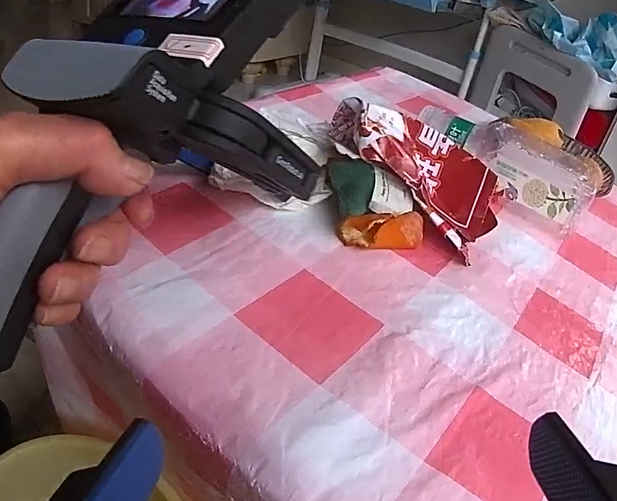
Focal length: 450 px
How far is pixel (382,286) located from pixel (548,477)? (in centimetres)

Approx. 16.8 centimetres

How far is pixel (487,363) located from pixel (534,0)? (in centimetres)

Approx. 133.0 centimetres

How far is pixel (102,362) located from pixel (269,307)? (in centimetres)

Approx. 10.0 centimetres

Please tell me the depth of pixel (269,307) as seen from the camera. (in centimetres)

Approx. 22.7 centimetres

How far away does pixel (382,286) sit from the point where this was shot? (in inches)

Approx. 9.9 inches

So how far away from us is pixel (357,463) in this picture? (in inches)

Approx. 6.6 inches

